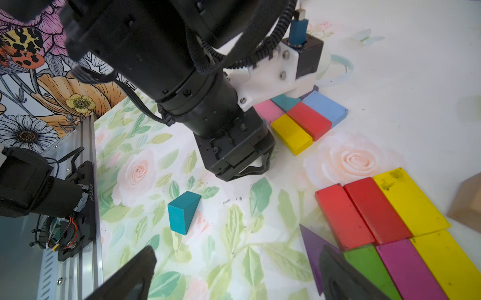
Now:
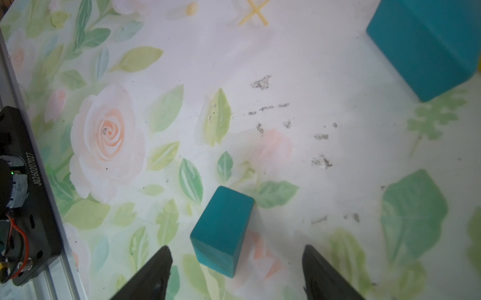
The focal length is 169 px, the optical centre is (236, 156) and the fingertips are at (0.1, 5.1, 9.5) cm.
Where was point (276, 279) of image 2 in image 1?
[205, 232]
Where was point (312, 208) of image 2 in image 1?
[224, 197]
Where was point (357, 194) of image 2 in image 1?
[241, 189]
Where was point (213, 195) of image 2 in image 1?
[182, 193]
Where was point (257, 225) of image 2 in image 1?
[200, 208]
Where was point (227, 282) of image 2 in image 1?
[182, 238]
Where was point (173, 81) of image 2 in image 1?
[175, 147]
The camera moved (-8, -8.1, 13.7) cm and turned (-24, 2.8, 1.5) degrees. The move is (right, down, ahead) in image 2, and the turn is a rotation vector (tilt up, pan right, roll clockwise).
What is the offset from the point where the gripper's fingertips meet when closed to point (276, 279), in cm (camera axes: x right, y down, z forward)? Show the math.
Same point in image 1: (205, 232)
Lens distortion: small
Corrected for the turn = (205, 232) rotated by (24, -2.8, -1.5) degrees = (200, 158)
Parallax in y = 158 - 279 = -121 px
Pixels from centre = 158 - 156 = 2 px
Depth = (focal length * move down - pixels from centre * move ahead) / parallax = (169 * (-8.1) - 2 * 13.7) / (-121) = (-1368.9 - 27.4) / (-121) = -1396.3 / (-121) = 11.5 cm
Right of the camera ≈ 2.8 cm
Down from the camera ≈ 7.8 cm
Offset = (right, down, depth) - fingertips = (2.8, 7.8, 11.5) - (0.1, 5.1, 9.5) = (2.7, 2.7, 2.0) cm
Between the fingers? no
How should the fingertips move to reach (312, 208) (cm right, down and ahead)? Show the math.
Same point in image 1: (224, 197)
Lens distortion: small
Corrected for the turn = (224, 197) rotated by (24, -2.8, -1.5) degrees = (216, 126)
Parallax in x = 216 - 312 = -96 px
Pixels from centre = 216 - 236 = -20 px
Depth = (focal length * move right - pixels from centre * move ahead) / parallax = (169 * (-8) - (-20) * 13.7) / (-96) = (-1352 - (-274)) / (-96) = -1078 / (-96) = 11.2 cm
Right of the camera ≈ 5.1 cm
Down from the camera ≈ 3.2 cm
Offset = (right, down, depth) - fingertips = (5.1, 3.2, 11.2) - (0.1, 5.1, 9.5) = (5.0, -1.9, 1.7) cm
Between the fingers? no
